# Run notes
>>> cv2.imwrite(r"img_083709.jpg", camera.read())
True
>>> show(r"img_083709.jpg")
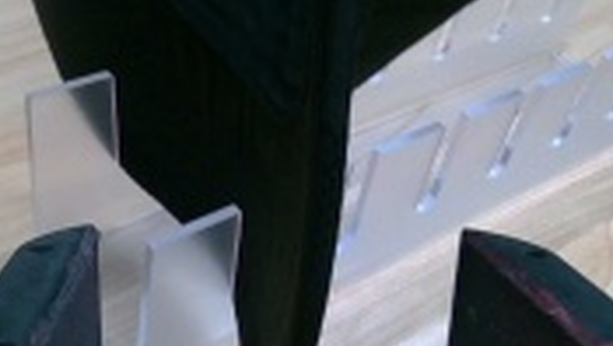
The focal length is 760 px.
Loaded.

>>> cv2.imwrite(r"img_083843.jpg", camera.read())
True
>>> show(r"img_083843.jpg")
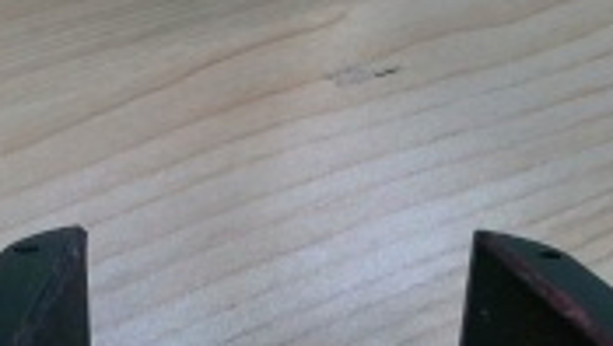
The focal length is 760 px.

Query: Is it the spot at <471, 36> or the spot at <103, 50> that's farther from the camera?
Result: the spot at <471, 36>
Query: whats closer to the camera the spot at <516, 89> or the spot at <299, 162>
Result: the spot at <299, 162>
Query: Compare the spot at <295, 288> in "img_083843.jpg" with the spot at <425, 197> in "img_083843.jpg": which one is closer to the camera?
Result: the spot at <295, 288> in "img_083843.jpg"
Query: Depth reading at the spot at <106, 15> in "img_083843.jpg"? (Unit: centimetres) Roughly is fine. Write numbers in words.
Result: eighteen centimetres
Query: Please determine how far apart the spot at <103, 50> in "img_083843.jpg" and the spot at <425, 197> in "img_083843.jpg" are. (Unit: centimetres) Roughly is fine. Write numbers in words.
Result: eight centimetres
